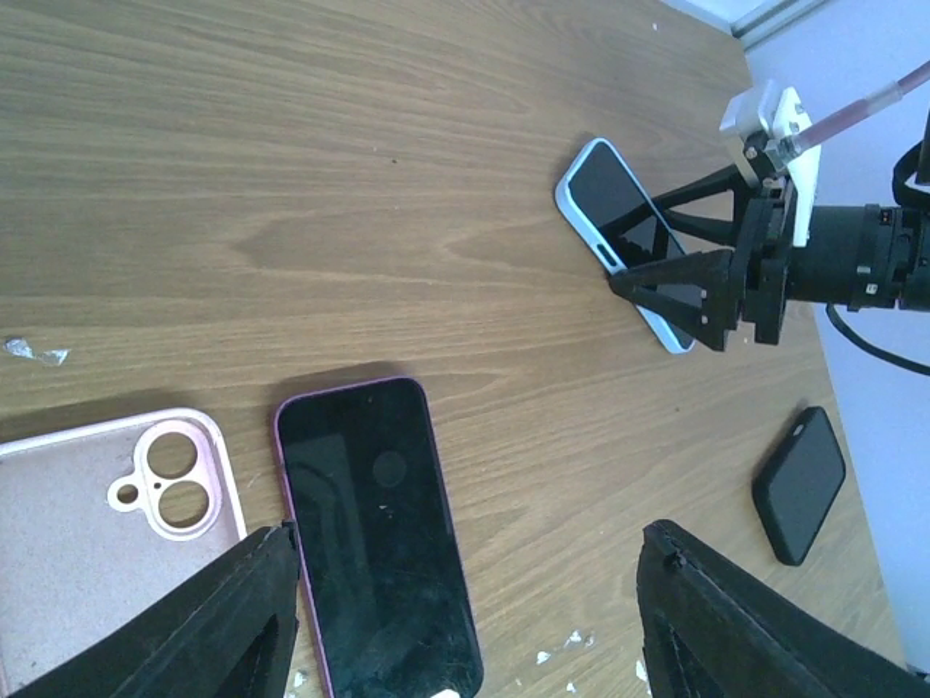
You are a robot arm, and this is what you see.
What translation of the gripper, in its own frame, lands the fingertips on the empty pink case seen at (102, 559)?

11.7 centimeters to the left, 6.5 centimeters down, 6.4 centimeters forward

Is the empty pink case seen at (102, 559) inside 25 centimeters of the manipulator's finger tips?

yes

